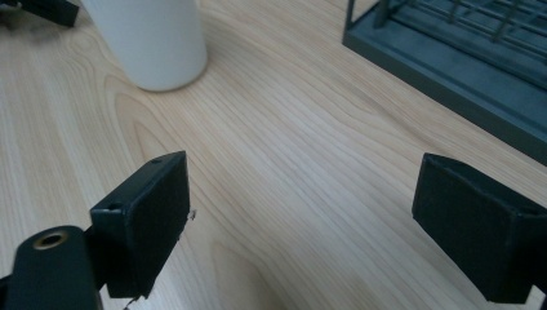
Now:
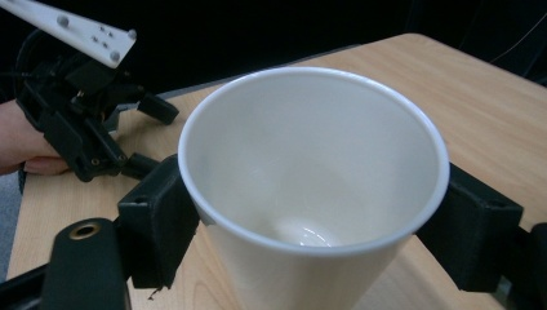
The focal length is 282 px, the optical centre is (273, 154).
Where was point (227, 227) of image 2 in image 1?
moved
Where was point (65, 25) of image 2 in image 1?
out of view
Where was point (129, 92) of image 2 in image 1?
out of view
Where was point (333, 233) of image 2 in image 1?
out of view
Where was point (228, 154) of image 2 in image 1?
out of view
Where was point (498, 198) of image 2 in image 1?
on the gripper
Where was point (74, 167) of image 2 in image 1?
out of view
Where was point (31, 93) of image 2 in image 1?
out of view
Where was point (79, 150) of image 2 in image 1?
out of view
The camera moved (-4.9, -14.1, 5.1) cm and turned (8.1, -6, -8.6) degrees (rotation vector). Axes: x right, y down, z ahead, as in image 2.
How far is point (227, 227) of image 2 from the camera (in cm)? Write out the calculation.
Match in image 1: it moved, so can't triangulate
Depth by eye: about 5.5 cm
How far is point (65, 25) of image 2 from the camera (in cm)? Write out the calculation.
Match in image 1: out of view, so can't triangulate
Depth by eye: about 19.9 cm
